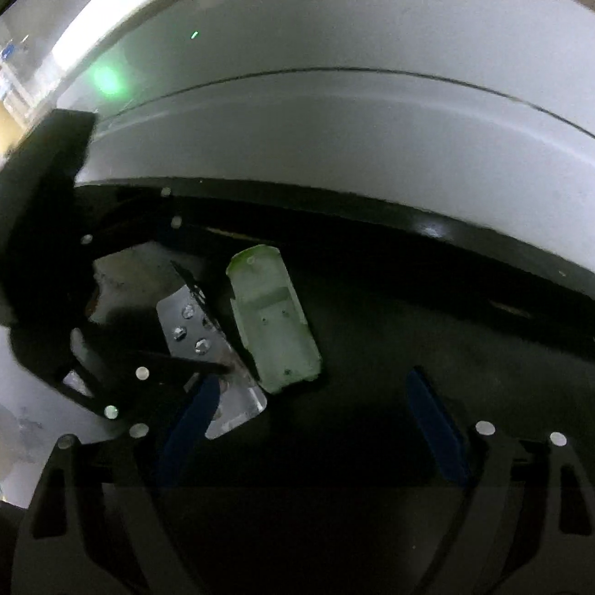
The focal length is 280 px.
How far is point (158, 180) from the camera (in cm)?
20.1
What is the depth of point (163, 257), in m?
0.214
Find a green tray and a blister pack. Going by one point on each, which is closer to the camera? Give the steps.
Green tray: pixel (272, 320), depth ≈ 14.6 cm
Blister pack: pixel (194, 330), depth ≈ 17.6 cm
Compare the depths: 14.6 < 17.6
Answer: green tray
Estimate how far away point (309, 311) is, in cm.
17.0
